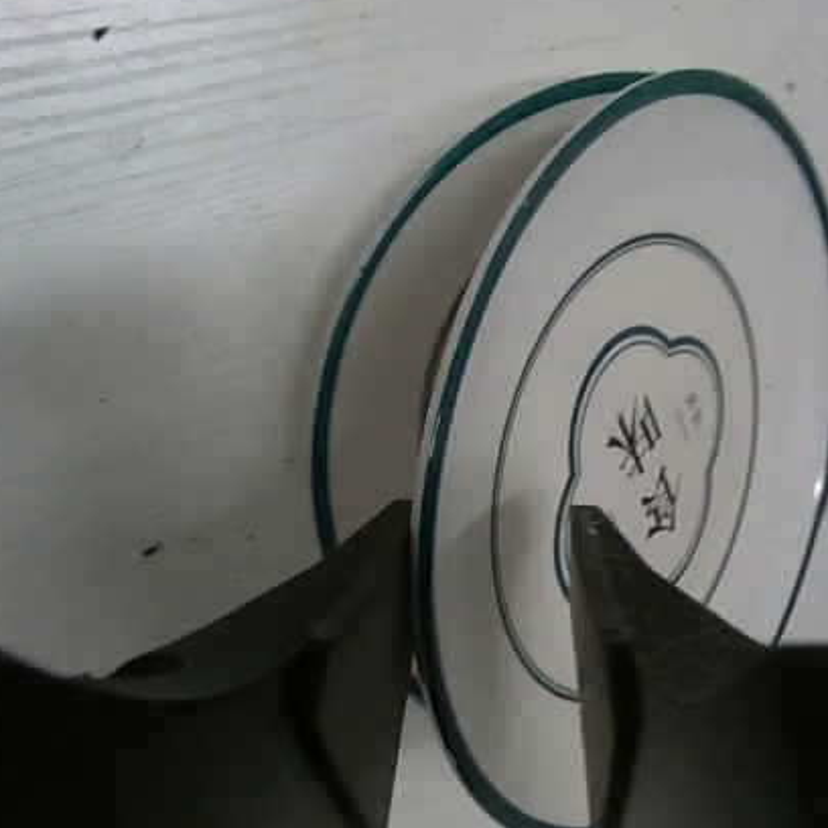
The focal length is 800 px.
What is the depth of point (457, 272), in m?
0.18
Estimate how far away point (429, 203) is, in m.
0.17
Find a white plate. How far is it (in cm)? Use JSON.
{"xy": [648, 364], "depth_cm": 20.2}
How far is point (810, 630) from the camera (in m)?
0.31
